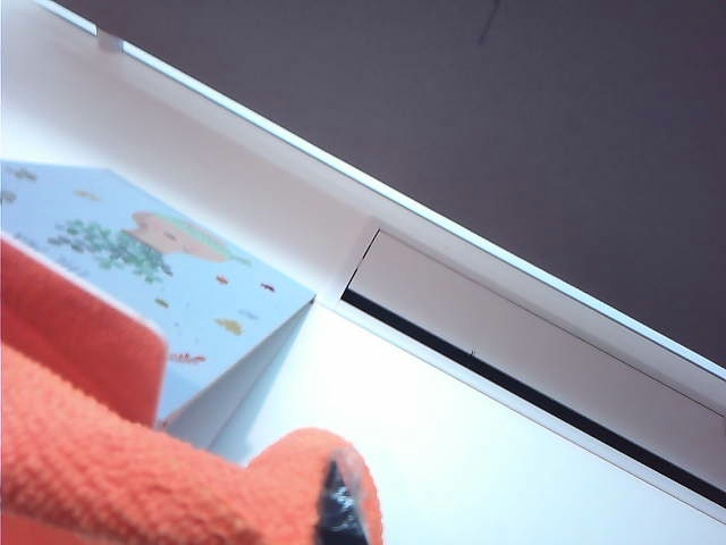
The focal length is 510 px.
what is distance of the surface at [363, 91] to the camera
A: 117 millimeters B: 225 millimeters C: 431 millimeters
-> C: 431 millimeters
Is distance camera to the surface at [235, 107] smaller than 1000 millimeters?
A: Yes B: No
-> A: Yes
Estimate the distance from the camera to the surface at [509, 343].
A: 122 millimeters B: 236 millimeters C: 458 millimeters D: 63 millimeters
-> C: 458 millimeters
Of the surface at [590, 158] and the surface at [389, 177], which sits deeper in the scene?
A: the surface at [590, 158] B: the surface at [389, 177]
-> B: the surface at [389, 177]
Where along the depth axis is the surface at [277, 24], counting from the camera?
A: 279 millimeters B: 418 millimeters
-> B: 418 millimeters
